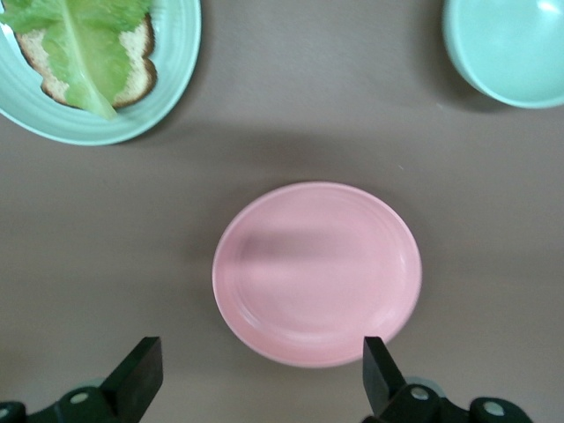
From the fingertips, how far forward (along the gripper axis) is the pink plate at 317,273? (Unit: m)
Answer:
Around 0.180 metres to go.
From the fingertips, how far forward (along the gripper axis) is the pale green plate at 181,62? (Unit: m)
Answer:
Around 0.123 metres to go.
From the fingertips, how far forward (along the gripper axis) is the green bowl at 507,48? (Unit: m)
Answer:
Around 0.126 metres to go.
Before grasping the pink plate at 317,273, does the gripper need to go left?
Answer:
No
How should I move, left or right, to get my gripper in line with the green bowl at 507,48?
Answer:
From what I can see, right.
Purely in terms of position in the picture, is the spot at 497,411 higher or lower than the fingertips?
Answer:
The spot at 497,411 is lower in the picture.
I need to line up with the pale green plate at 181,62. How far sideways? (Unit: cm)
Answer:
7.3 centimetres left.
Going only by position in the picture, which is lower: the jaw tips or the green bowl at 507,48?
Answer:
In the picture, the jaw tips appear lower than the green bowl at 507,48.
